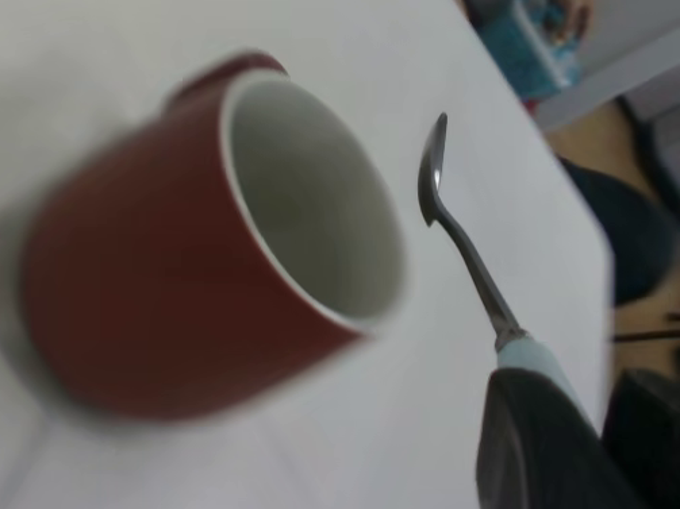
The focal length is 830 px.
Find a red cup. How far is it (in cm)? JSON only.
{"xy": [222, 251], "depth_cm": 19.0}
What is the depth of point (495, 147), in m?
0.65
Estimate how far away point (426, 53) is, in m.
0.62
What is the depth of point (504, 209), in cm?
60.3
